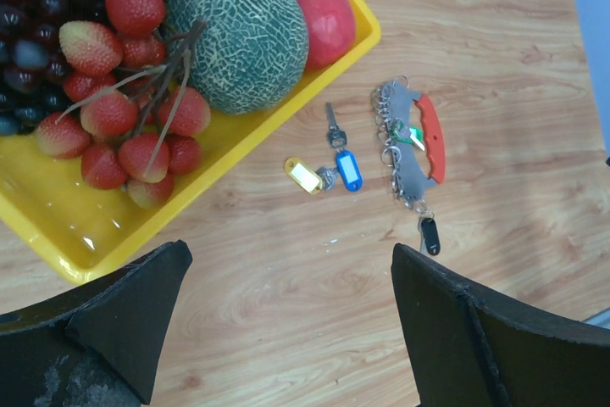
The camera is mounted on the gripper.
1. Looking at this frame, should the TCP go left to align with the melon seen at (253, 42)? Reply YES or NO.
YES.
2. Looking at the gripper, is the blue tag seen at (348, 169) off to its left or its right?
Right.
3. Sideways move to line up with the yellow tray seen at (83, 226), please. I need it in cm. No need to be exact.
17 cm to the left.
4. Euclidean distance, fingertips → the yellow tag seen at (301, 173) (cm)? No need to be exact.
25 cm.
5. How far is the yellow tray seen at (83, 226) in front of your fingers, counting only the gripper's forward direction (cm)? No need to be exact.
10 cm.
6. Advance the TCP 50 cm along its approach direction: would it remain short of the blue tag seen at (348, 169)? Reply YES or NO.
NO.
